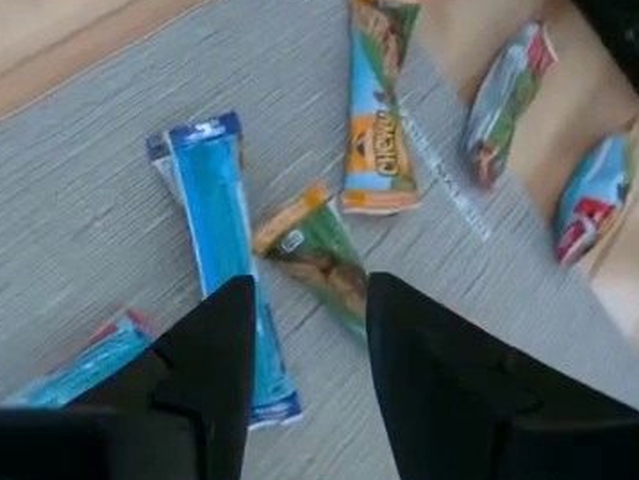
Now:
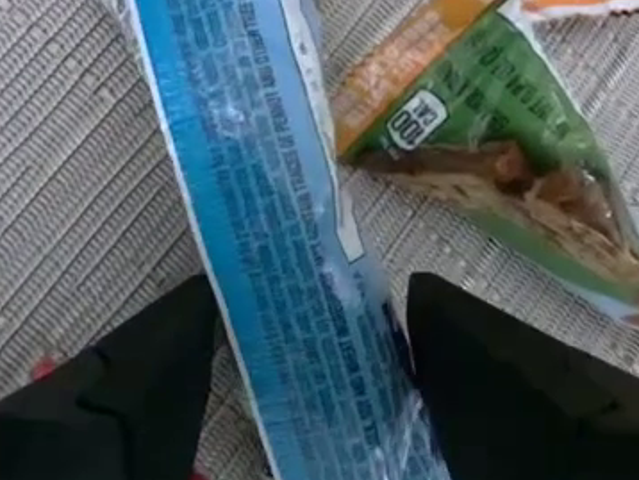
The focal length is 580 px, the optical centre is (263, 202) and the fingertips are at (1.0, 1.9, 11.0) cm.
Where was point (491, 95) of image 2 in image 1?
[321, 234]
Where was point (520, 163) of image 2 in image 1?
[329, 261]
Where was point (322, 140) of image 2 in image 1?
[248, 247]
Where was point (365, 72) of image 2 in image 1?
[275, 218]
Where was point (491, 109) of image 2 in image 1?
[320, 240]
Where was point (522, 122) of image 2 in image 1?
[331, 246]
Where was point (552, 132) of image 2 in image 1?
[343, 252]
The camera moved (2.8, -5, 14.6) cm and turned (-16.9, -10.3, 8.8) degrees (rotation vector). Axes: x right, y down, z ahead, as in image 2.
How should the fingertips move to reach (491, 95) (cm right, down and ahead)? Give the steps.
Match in image 1: (321, 234)
Lens distortion: small
With the camera's turn undone = (321, 234) rotated by (16.9, 10.3, -8.8) degrees = (424, 40)
Shift in x = 424 - 491 = -67 px
Pixels from centre = 424 - 263 = 161 px
Depth = (focal length × move right - pixels from centre × move ahead) / shift = (580 × 2.8 - 161 × 14.6) / (-67) = (1624 - 2350.6) / (-67) = -726.6 / (-67) = 10.8 cm
Right of the camera = (x - centre x) × depth / focal length = (491 - 263) × 10.8 / 580 = 4.2 cm
Down from the camera = (y - centre y) × depth / focal length = (95 - 202) × 10.8 / 580 = -2.0 cm
From the fingertips = (right, down, depth) - fingertips = (4.2, -2.0, 10.8) - (1.0, 1.9, 11.0) = (3.2, -3.9, -0.2) cm
If I closed now, would that point be between the fingertips? no
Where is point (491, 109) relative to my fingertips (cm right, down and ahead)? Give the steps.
Match in image 1: (320, 240)
Lens distortion: small
With the camera's turn undone = (320, 240) rotated by (16.9, 10.3, -8.8) degrees = (424, 47)
Shift in x = 424 - 491 = -67 px
Pixels from centre = 424 - 263 = 161 px
Depth = (focal length × move right - pixels from centre × move ahead) / shift = (580 × 2.8 - 161 × 14.6) / (-67) = (1624 - 2350.6) / (-67) = -726.6 / (-67) = 10.8 cm
Right of the camera = (x - centre x) × depth / focal length = (491 - 263) × 10.8 / 580 = 4.2 cm
Down from the camera = (y - centre y) × depth / focal length = (109 - 202) × 10.8 / 580 = -1.7 cm
From the fingertips = (right, down, depth) - fingertips = (4.2, -1.7, 10.8) - (1.0, 1.9, 11.0) = (3.2, -3.6, -0.2) cm
If I closed now, would that point be between the fingertips? no
